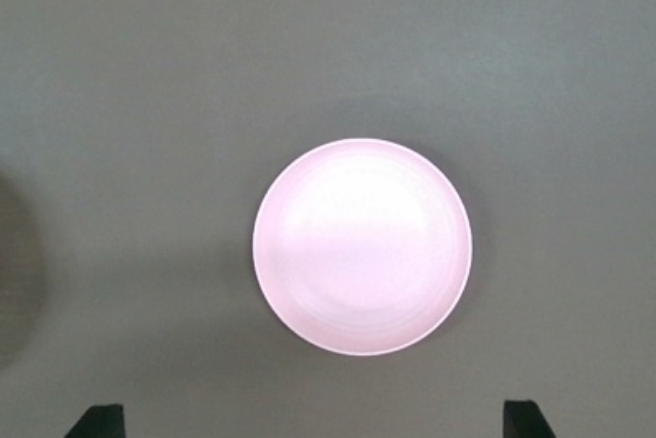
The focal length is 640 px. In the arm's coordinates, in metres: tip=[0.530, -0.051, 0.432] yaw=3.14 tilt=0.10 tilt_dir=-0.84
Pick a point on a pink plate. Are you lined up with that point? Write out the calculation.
Pink plate: pixel (362, 228)
Going straight down, the gripper lands at: (371, 224)
Offset right in the picture ≈ -0.009 m
Offset up in the picture ≈ -0.004 m
Picture right, in the arm's axes = (cos(yaw), sin(yaw)) = (cos(3.14), sin(3.14)) = (-1.000, 0.002)
Picture up, in the arm's axes = (-sin(yaw), cos(yaw)) = (-0.002, -1.000)
Move = offset right · picture right + offset up · picture up = -0.009 · (-1.000, 0.002) + (-0.004) · (-0.002, -1.000) = (0.009, 0.004) m
New position = tip + move = (0.530, -0.051) + (0.009, 0.004) = (0.539, -0.047) m
Length of the move = √(0.009² + 0.004²) = 0.010 m
Lined up (within 0.02 m)? 0.010 < 0.02, so yes
